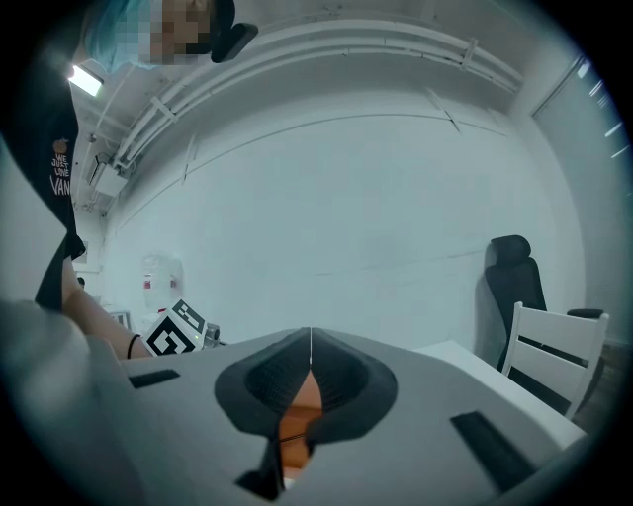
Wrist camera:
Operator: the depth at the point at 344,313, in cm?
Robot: About 72.8 cm.
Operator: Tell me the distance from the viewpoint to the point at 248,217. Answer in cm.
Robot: About 89.3 cm.
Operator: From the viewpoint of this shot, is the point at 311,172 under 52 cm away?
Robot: No.
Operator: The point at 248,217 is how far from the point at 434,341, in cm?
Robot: About 131.6 cm.
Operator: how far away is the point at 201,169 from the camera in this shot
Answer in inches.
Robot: About 42.1 in.
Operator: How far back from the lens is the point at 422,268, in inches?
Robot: About 26.8 in.
